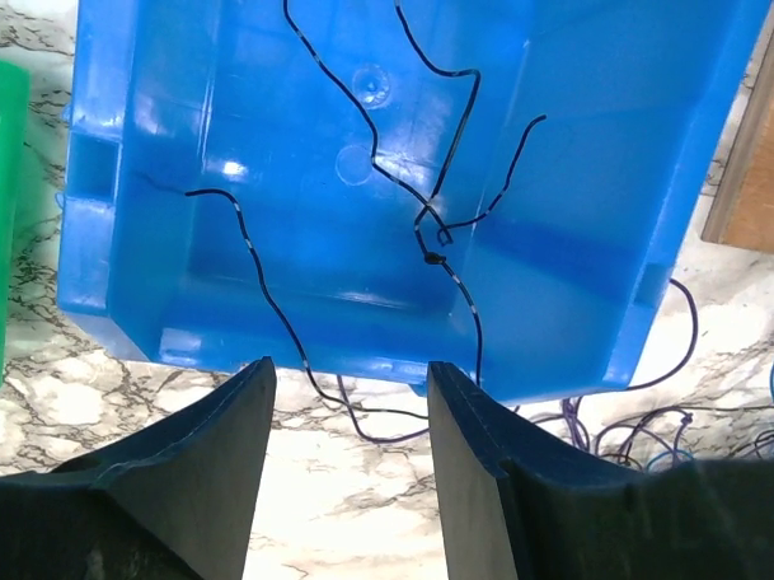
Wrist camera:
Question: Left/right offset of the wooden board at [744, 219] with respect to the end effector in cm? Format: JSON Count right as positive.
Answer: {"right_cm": 19.6}

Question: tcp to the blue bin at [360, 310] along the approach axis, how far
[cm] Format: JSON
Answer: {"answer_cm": 6.4}

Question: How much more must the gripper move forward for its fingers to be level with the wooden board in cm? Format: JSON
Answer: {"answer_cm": 11.7}

